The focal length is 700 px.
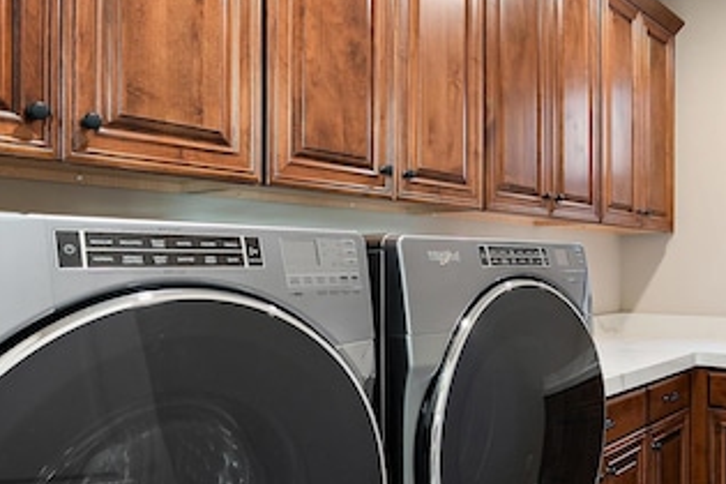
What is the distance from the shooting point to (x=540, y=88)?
2.44 meters

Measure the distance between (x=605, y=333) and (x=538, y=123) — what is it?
1495 millimetres

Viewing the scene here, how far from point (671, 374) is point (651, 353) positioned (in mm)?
166

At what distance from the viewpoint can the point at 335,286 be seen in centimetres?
104

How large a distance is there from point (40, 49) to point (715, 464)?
2.62 meters

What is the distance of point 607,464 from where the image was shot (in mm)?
2051

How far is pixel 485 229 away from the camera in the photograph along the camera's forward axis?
2833mm

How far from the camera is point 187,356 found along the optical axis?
0.85m

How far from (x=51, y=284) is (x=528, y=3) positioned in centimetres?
205

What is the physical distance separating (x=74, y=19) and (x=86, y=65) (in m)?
0.08

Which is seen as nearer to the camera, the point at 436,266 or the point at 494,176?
the point at 436,266

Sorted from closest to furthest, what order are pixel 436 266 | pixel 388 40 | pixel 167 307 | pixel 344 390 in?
pixel 167 307, pixel 344 390, pixel 436 266, pixel 388 40

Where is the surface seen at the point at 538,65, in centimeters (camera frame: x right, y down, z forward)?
(63, -62, 243)

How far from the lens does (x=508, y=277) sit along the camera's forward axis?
134 cm

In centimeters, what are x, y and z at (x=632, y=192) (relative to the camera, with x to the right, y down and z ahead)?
(121, -22, 299)

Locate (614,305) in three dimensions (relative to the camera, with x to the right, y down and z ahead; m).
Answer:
(1.34, 0.34, 3.53)

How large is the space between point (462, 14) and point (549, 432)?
131cm

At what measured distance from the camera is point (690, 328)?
327 centimetres

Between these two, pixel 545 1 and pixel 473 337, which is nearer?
pixel 473 337

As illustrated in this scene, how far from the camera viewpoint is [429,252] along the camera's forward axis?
1209 millimetres

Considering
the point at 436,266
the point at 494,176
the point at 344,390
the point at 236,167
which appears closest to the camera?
the point at 344,390

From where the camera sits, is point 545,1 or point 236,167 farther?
point 545,1

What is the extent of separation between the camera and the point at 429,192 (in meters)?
2.02
